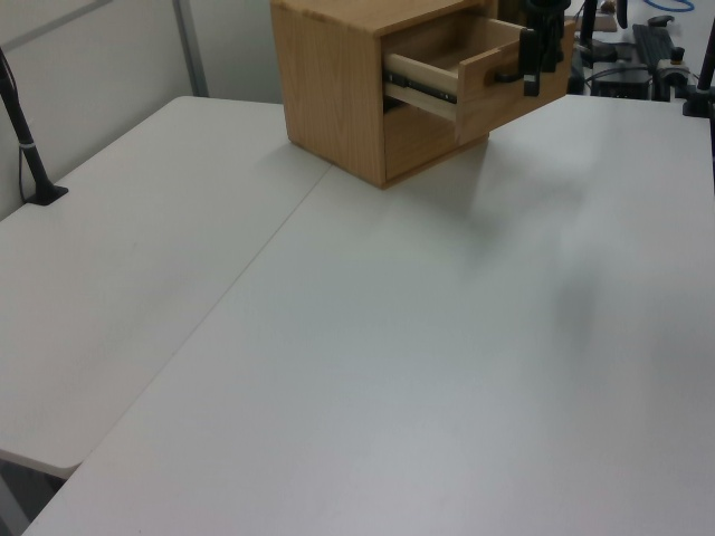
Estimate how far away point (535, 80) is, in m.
1.004
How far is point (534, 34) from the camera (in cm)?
94.5
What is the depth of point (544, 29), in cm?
97.2
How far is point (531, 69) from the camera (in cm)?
97.1
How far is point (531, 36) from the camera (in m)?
0.949
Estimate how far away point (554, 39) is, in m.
1.036
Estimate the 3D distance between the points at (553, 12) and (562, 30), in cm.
11.2
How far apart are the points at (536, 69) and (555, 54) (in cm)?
11.4
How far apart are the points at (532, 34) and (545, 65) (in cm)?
14.3
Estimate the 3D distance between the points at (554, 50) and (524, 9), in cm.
11.8
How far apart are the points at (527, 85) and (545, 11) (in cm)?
10.4
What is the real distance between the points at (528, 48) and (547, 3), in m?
0.064
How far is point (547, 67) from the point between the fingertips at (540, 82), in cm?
4.4
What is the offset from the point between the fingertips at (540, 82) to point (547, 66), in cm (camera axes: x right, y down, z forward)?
1.9, -3.1, 2.4
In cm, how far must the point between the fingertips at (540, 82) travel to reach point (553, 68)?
4.4
